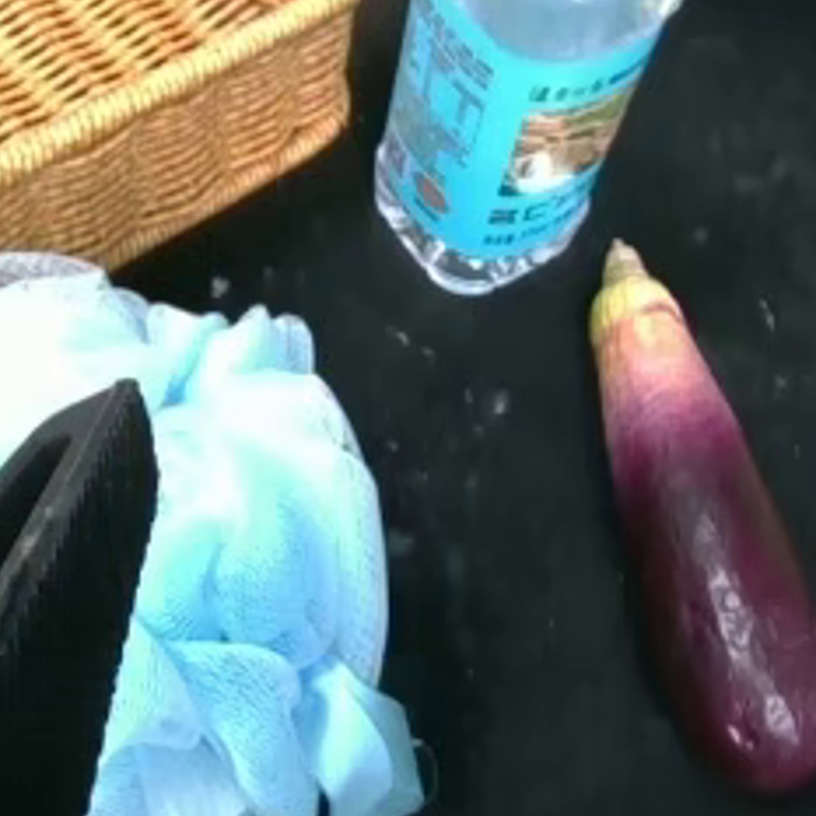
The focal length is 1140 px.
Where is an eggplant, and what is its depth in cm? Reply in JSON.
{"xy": [747, 670], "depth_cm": 28.3}
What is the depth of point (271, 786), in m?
0.21
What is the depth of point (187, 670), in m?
0.20
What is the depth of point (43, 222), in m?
0.30
